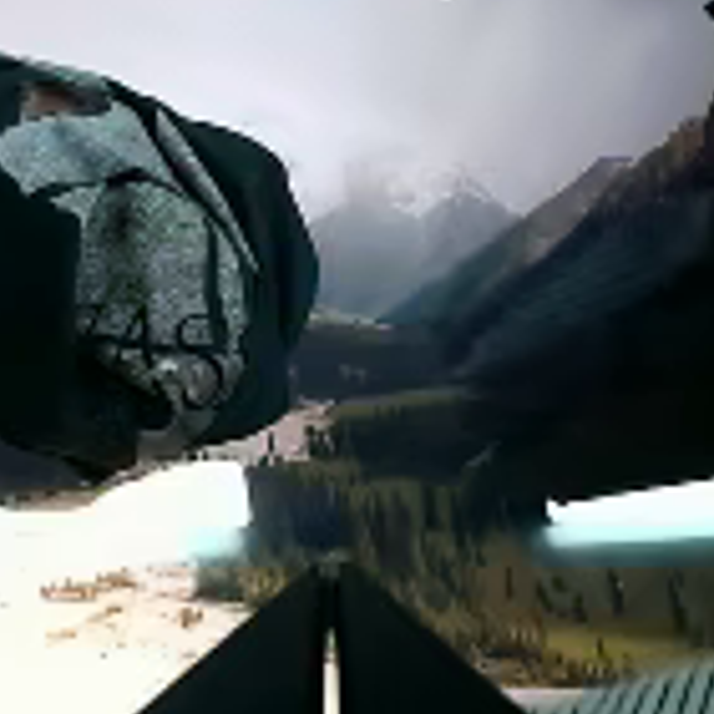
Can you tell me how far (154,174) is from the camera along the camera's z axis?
2.060 feet

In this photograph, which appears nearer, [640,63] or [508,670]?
[508,670]

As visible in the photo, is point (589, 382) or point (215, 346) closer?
point (215, 346)

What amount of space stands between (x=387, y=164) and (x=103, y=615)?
417 mm

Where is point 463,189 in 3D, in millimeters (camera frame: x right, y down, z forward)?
(80, -125, 928)

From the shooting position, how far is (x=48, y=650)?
598 mm

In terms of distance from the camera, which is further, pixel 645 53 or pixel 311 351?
pixel 645 53

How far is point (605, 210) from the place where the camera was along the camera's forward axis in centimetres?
100.9

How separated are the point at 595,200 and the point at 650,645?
0.375 m

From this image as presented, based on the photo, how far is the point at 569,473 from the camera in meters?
0.847

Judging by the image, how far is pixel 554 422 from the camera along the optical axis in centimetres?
86.4

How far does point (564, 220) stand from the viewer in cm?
97.6

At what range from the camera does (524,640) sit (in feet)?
2.485

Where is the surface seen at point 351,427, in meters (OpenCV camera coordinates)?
(-0.003, 0.045, 0.771)

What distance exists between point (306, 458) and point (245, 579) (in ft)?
0.313

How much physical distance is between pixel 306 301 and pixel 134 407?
211mm

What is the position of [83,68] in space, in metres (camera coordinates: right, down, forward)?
(-0.174, -0.184, 0.780)

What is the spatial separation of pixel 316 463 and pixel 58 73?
0.889 feet

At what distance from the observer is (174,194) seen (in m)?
0.630

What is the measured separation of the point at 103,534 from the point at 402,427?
22.7cm

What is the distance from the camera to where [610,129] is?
1.057m
